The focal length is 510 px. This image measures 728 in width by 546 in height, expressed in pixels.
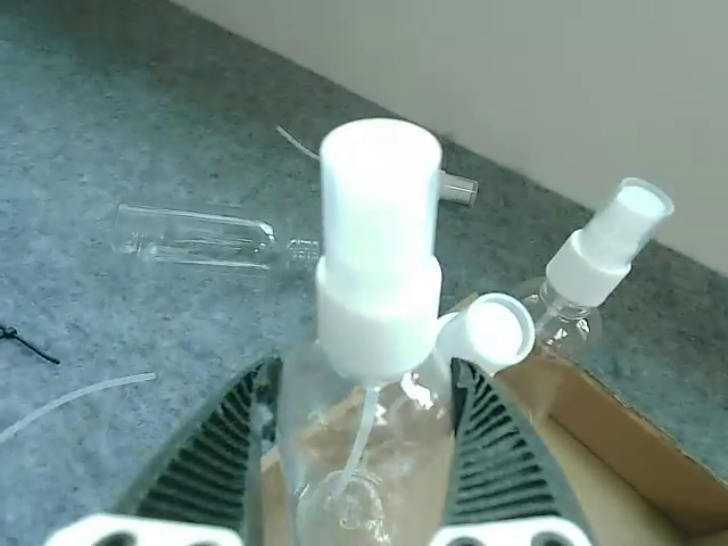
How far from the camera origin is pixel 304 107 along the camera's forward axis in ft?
1.38

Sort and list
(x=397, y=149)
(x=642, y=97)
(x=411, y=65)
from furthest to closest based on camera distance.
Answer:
(x=411, y=65) → (x=642, y=97) → (x=397, y=149)

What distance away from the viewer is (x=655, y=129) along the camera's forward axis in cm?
32.5

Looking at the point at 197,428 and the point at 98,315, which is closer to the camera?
the point at 197,428

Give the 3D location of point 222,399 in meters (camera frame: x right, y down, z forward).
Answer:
(-0.031, 0.025, 0.102)

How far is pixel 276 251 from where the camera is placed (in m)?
0.32

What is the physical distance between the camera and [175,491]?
0.08 m

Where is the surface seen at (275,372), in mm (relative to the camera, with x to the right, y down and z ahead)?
(-23, 22, 116)

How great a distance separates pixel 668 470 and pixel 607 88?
9.02 inches

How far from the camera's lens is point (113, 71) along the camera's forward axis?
422mm

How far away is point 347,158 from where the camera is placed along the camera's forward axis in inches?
3.17

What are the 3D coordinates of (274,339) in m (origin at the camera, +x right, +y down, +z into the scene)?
(-0.056, 0.036, 0.280)

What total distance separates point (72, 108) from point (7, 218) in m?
0.12

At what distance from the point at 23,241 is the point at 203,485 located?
28.8 centimetres

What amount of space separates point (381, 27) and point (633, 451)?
33.3 cm

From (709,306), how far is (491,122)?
19.4cm

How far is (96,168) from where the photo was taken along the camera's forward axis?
0.35m

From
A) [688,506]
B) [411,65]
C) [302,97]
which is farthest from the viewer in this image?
[302,97]

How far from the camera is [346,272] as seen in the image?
0.09 metres

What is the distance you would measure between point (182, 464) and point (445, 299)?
0.24 metres

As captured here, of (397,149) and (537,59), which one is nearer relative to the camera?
(397,149)

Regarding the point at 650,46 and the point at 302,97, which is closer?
the point at 650,46

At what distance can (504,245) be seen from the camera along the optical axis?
0.35 meters
